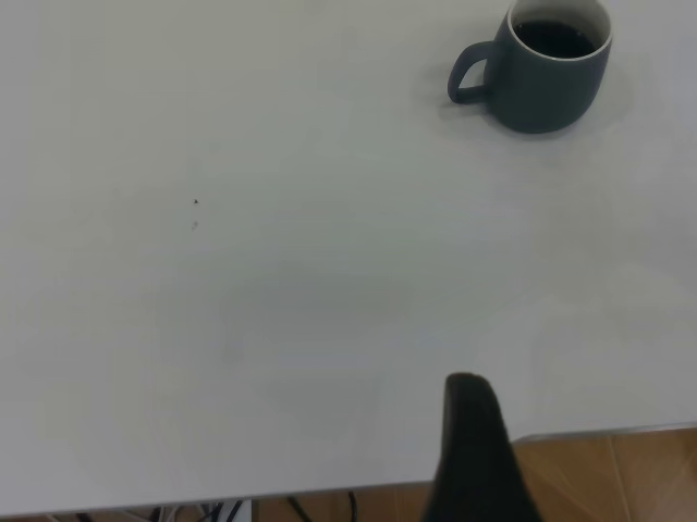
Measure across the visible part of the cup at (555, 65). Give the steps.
Real span ≈ 9.2 cm
Edges: (495, 37), (599, 85)
Apparent span = sqrt((599 - 495)^2 + (85 - 37)^2) = 115 px
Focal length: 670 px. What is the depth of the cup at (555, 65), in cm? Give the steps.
Distance = focal length * real span / apparent span = 670 * 9.2 / 115 = 53.6 cm
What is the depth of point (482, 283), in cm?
51.6
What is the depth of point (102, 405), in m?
0.479
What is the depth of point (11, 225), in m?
0.545
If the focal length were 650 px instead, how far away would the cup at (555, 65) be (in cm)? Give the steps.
Distance = focal length * real span / apparent span = 650 * 9.2 / 115 = 52.0 cm
